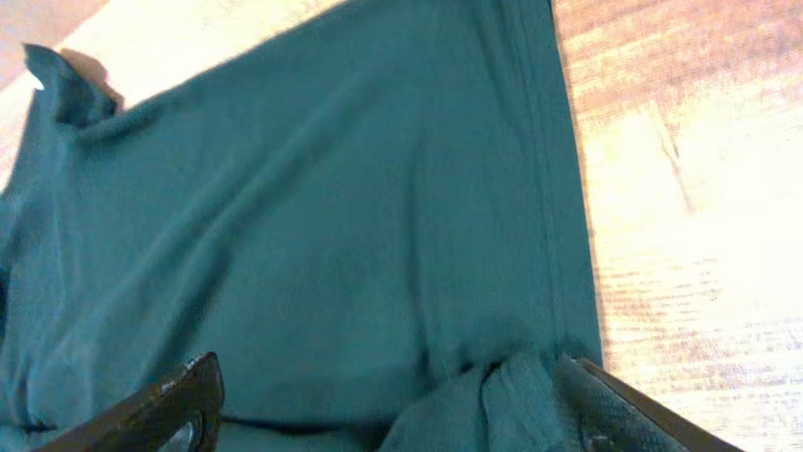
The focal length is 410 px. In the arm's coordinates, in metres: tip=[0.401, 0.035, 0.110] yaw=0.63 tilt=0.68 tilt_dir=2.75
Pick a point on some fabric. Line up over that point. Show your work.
Fabric: pixel (310, 220)
Going straight down, the gripper lands at: (491, 325)
Offset right in the picture ≈ -0.112 m
Offset up in the picture ≈ 0.059 m
Picture right, in the arm's axes = (cos(yaw), sin(yaw)) = (cos(0.63), sin(0.63)) = (0.808, 0.589)
Picture up, in the arm's axes = (-sin(yaw), cos(yaw)) = (-0.589, 0.808)
Move = offset right × picture right + offset up × picture up = -0.112 × (0.808, 0.589) + 0.059 × (-0.589, 0.808) = (-0.125, -0.018) m
Goal = tip + move = (0.401, 0.035) + (-0.125, -0.018) = (0.276, 0.017) m
Distance to move = √((-0.125)² + (-0.018)²) = 0.126 m
Already lined up (within 0.02 m)? 0.126 ≥ 0.02, so no
